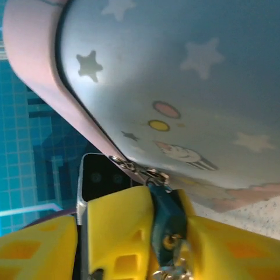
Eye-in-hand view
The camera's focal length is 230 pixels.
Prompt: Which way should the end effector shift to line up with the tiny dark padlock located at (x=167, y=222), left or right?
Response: Right.

